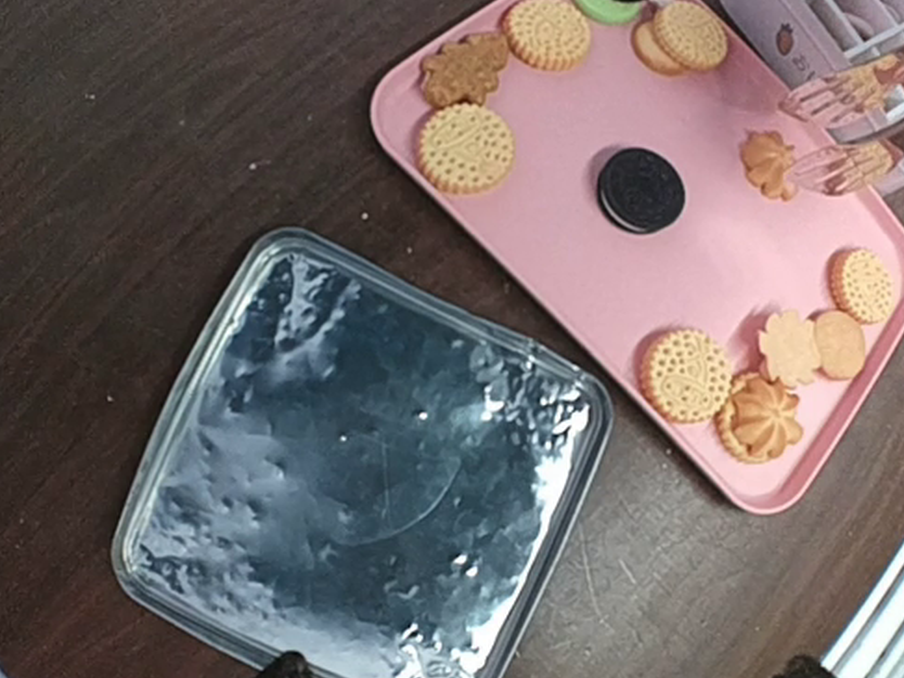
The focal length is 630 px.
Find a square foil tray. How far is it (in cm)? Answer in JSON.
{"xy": [368, 465], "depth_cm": 26.9}
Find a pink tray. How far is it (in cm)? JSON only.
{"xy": [743, 255], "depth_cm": 33.1}
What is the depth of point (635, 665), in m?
0.292
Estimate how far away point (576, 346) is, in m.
0.302
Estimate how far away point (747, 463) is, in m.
0.314
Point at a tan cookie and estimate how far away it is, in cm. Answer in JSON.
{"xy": [468, 143], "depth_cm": 28.7}
